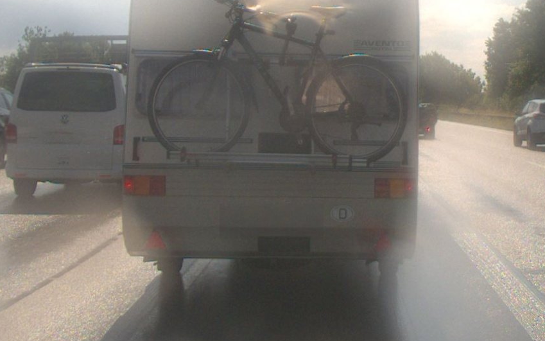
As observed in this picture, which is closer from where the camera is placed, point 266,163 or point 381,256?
point 266,163

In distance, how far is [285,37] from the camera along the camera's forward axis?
7179 millimetres

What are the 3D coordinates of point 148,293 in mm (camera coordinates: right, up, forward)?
(-868, -824, 7524)

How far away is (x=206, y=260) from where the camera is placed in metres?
7.88

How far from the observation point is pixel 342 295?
7744mm

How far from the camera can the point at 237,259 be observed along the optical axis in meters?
7.74

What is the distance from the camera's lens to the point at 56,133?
15.4 m

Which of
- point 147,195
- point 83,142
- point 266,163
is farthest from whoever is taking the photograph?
point 83,142

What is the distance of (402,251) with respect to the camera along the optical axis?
294 inches

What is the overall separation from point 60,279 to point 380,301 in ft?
10.1

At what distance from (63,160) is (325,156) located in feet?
29.4

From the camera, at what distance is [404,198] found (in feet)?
24.1

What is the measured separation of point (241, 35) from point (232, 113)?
0.52 metres

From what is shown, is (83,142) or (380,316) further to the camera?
(83,142)

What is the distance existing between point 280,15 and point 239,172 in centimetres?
109

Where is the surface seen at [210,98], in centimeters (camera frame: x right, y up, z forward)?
(-42, 48, 724)

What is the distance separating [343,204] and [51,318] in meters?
2.18

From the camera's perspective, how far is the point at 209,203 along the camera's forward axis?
7383mm

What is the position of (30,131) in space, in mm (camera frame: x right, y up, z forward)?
(-3479, 555, 15421)

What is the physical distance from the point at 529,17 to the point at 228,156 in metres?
63.6

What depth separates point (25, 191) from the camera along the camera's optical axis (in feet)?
51.7

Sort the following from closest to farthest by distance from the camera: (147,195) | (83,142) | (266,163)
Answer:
1. (266,163)
2. (147,195)
3. (83,142)

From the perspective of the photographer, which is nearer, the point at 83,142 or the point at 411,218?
the point at 411,218
